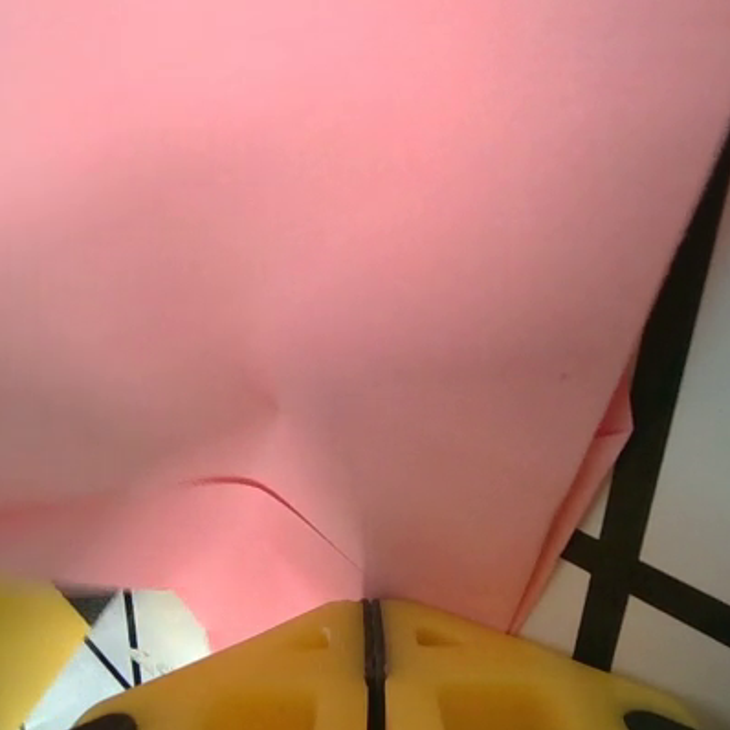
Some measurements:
Determine the left-right offset of the pink paper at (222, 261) from the fingertips.
left: 1.9 cm
Determine the axial distance between the fingertips and the pink paper.
1.4 cm
